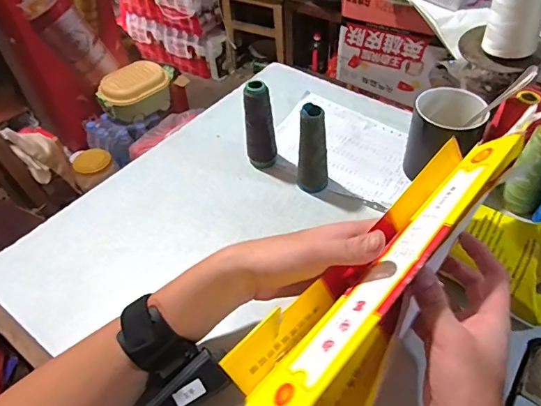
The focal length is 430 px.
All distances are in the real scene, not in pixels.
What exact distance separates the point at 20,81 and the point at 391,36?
1228 mm

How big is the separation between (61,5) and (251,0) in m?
0.88

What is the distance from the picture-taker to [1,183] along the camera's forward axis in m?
1.22

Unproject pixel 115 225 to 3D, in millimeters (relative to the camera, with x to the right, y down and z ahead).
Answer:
(-176, 26, 501)

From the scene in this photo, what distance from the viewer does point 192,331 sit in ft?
1.15

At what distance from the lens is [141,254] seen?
0.47 m

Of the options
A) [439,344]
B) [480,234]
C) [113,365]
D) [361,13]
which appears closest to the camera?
[439,344]

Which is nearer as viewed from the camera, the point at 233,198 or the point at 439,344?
the point at 439,344

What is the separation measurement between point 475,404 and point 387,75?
2.646 feet

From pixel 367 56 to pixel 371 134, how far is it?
45.9 centimetres

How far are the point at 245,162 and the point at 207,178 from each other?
5.3 cm

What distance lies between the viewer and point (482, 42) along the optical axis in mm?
551

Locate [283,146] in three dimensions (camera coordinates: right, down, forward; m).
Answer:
(0.018, -0.076, 0.581)

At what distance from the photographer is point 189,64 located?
6.882ft

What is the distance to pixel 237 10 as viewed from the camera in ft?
6.55

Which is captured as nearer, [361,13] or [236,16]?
[361,13]

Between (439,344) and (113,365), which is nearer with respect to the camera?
(439,344)

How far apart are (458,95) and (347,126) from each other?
0.16 meters

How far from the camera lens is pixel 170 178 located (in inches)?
21.51

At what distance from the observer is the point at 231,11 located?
2.01m

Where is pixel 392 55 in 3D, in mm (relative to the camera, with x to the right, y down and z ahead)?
(267, -323, 919)

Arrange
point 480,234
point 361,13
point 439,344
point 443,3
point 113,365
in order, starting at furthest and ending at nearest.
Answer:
point 361,13
point 443,3
point 480,234
point 113,365
point 439,344

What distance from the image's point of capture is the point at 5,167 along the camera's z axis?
122.4 cm
